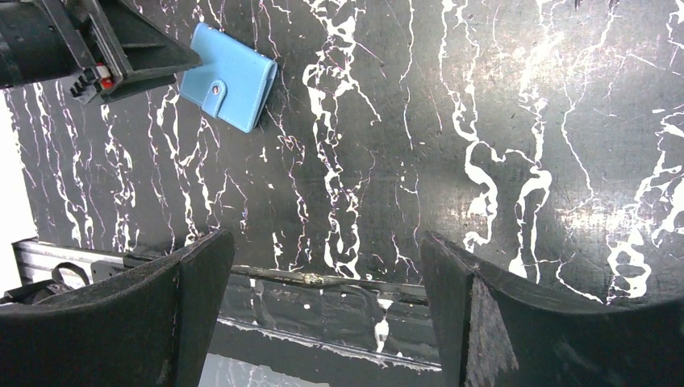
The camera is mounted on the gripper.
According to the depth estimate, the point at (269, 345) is 42.5 centimetres from the camera.
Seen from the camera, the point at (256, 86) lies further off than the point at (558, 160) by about 8.0 centimetres.
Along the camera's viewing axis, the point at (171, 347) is 9.4 centimetres out.
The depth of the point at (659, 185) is 24.4 centimetres.
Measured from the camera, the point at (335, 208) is 35.3 centimetres away.
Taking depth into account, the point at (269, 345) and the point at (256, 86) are 30.1 centimetres apart.
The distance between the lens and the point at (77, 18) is 26.7 centimetres.
